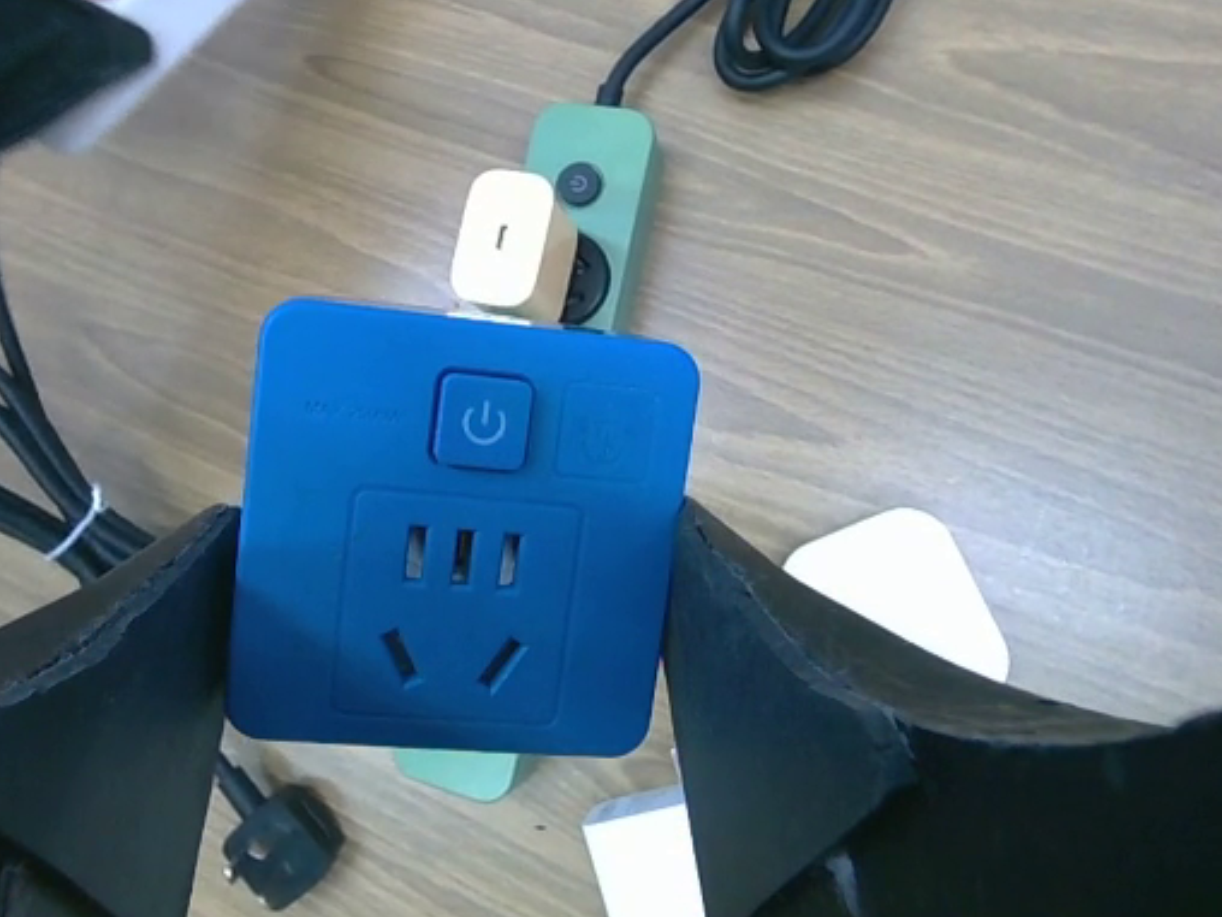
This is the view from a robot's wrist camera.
> Quick check: is the blue square plug adapter less than 10 cm wide? (Y/N)
Y
> Compared to the green power strip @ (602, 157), is the blue square plug adapter down or up on screen?
Down
> To be at the blue square plug adapter, must the green power strip go farther from the camera or closer to it?
Closer
